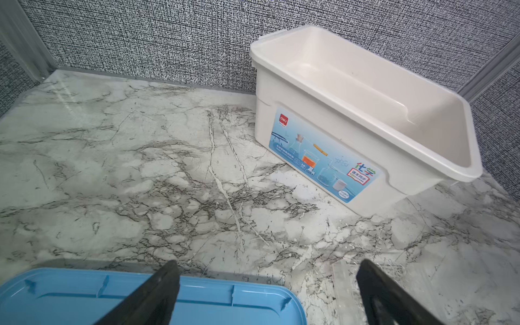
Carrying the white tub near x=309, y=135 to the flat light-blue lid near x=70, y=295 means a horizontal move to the left in the frame.
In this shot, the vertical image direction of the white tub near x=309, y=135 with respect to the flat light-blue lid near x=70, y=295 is up.
